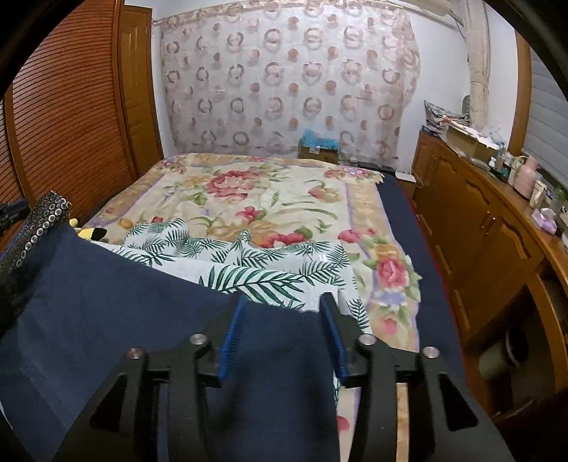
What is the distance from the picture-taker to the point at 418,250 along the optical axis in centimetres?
65.3

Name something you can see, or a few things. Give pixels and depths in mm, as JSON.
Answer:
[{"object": "floral blanket", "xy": [249, 188], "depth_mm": 911}]

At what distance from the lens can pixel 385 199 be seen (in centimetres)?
89.1

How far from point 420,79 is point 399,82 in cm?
22.0

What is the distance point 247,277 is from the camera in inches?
9.28

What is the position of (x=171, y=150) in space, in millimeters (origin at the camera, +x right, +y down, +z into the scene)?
(-1128, -912, 1846)

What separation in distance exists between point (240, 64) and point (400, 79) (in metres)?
1.22

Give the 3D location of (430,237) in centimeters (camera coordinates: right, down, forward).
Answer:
(100.4, -3.5, 131.1)

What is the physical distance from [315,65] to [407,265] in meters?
1.52

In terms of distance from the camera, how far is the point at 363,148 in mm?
1568

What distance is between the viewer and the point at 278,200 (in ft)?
2.76

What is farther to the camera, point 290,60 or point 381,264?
point 290,60

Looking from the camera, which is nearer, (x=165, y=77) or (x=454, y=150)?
(x=454, y=150)

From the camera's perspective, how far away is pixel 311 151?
149.2 centimetres

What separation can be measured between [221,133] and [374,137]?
1263mm

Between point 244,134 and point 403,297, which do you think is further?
point 244,134

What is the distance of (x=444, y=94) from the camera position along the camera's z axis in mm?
1119

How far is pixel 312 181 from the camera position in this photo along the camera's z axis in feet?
3.19
